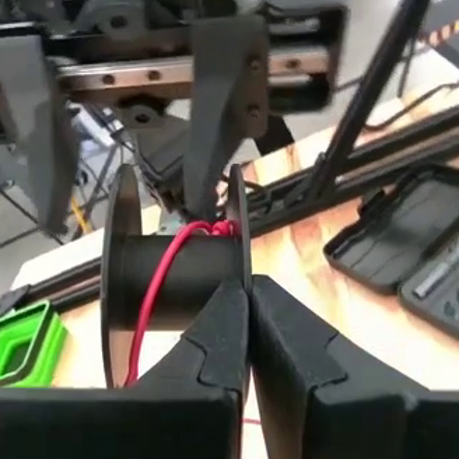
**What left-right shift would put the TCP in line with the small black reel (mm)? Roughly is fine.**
9 mm to the left.

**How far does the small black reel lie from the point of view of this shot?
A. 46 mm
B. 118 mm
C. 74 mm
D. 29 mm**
B. 118 mm

